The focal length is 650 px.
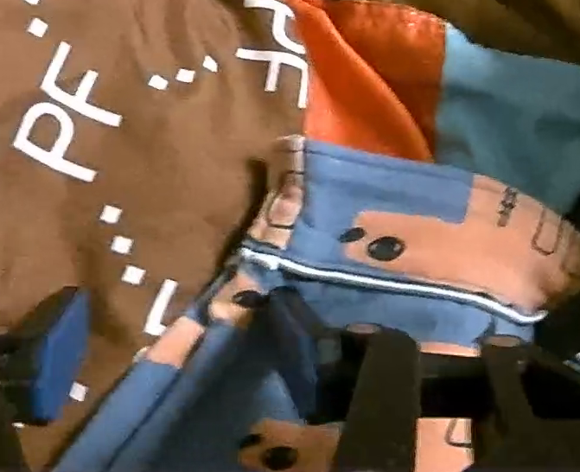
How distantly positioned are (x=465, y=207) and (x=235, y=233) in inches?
2.44

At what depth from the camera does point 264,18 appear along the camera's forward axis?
190mm

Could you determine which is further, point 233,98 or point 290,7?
point 290,7

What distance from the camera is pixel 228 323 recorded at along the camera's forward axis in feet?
0.523

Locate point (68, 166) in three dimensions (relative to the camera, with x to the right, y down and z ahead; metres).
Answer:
(-0.058, -0.018, 0.162)

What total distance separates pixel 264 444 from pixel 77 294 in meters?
0.060

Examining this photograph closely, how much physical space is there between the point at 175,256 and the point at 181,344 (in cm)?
2.3

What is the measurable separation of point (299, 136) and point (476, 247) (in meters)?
0.057

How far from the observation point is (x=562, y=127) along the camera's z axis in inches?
7.42

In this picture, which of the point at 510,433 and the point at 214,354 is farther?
the point at 214,354

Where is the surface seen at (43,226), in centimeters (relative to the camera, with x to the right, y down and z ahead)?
(-6.3, -0.2, 15.6)

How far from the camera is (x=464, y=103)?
0.625 ft

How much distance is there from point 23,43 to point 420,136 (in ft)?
0.389

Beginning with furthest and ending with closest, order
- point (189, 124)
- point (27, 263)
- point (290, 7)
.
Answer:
1. point (290, 7)
2. point (189, 124)
3. point (27, 263)

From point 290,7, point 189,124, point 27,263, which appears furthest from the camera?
point 290,7

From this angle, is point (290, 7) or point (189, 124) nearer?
point (189, 124)

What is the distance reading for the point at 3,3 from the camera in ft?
0.478

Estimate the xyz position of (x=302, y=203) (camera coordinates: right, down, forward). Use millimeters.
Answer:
(3, -8, 169)

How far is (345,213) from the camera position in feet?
0.554

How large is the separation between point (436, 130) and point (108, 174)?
100 millimetres

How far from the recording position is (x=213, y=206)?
0.172 m

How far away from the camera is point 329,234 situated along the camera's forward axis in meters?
0.168

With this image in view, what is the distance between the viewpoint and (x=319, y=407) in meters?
0.111
